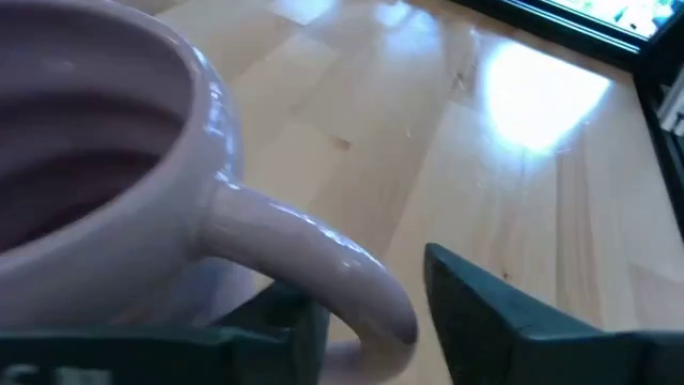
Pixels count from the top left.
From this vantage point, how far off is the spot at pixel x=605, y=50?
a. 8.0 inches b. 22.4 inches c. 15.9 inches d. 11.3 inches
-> c
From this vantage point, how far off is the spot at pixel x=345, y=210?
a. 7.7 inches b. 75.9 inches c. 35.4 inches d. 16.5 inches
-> a
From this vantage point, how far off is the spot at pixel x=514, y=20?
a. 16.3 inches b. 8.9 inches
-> a
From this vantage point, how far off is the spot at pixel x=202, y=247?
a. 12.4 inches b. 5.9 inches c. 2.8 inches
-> c
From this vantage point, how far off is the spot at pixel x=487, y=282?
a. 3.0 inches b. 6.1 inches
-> a
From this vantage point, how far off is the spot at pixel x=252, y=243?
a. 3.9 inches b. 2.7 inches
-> b
